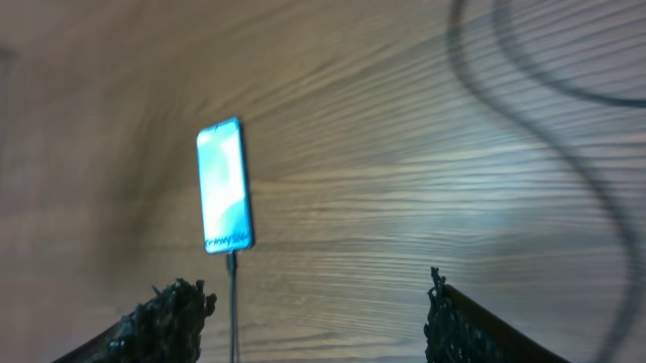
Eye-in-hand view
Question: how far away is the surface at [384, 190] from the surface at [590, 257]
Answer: ~165 millimeters

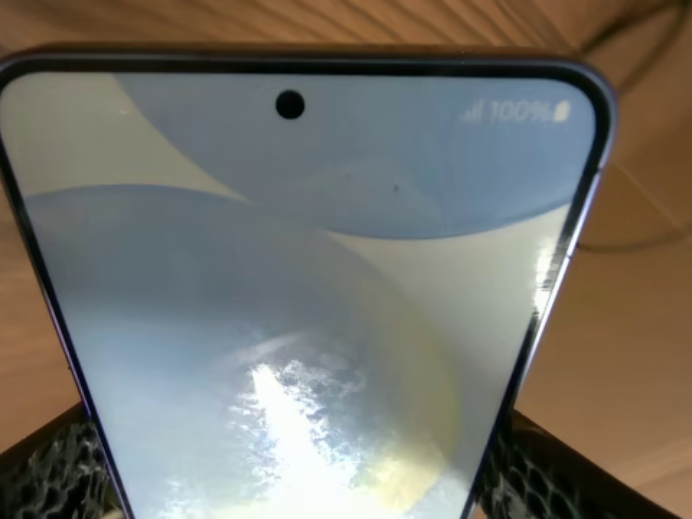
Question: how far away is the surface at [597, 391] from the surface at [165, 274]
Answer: ~944 millimeters

